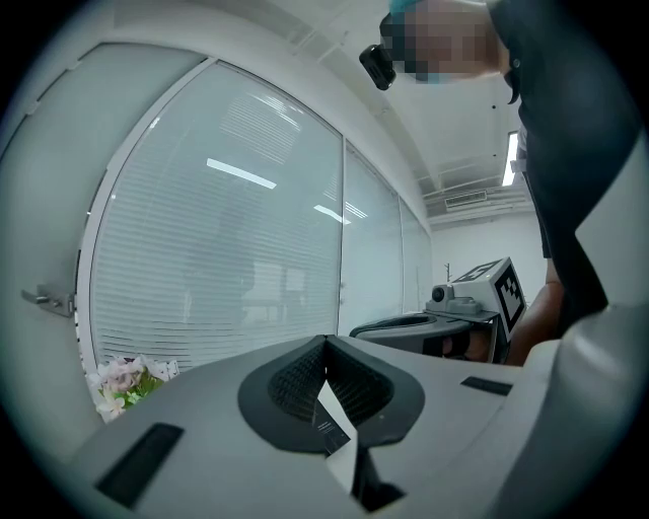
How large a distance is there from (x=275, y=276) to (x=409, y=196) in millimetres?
2402

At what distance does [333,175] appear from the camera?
3.056 feet

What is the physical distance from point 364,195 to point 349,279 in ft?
2.335

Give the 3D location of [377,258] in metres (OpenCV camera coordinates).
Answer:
(0.438, -0.020, 1.217)

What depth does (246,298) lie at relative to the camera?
1.792 ft

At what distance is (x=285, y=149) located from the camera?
69.6 cm

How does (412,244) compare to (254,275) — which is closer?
(254,275)

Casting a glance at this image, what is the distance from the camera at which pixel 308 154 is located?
0.806 meters

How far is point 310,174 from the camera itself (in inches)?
31.69

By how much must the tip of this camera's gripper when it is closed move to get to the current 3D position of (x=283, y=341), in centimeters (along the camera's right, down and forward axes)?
(-19.1, 30.5, 52.1)

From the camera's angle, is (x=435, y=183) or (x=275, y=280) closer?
(x=275, y=280)

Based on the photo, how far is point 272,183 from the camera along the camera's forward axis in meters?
0.645

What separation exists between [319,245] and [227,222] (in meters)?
0.461

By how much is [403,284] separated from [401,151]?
7.717ft

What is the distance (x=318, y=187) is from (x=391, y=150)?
6.198 ft

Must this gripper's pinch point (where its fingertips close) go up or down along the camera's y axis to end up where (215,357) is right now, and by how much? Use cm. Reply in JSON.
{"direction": "down", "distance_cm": 29.5}

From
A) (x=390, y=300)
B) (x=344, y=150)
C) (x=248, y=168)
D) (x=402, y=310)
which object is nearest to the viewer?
(x=248, y=168)

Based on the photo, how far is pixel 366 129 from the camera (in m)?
1.388

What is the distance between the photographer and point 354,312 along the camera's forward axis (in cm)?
95.6

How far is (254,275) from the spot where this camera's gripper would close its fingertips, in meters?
0.545

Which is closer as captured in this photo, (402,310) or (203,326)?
(203,326)

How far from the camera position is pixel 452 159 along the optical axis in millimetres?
1946

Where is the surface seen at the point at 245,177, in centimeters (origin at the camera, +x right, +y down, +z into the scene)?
(-33.1, -35.4, 56.1)

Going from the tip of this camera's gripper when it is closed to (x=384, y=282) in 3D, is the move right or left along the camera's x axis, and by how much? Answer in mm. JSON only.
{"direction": "right", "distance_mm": 518}

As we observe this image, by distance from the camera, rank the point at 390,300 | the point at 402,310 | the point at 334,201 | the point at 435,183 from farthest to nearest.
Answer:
the point at 435,183 > the point at 402,310 > the point at 390,300 > the point at 334,201

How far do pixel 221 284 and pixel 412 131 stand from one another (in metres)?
2.791

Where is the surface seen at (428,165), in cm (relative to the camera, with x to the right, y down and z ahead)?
(186.0, -171.7, 216.9)
